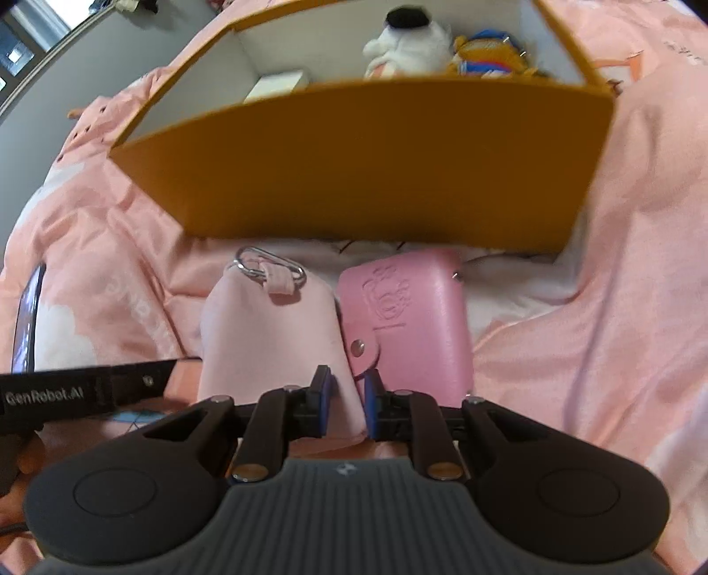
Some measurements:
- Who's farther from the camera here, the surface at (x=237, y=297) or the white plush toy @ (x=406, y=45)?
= white plush toy @ (x=406, y=45)
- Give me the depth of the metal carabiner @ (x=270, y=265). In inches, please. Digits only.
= 6.4
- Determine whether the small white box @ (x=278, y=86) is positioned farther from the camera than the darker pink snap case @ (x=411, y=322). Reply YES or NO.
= YES
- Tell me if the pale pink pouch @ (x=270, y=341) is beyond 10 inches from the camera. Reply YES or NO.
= NO
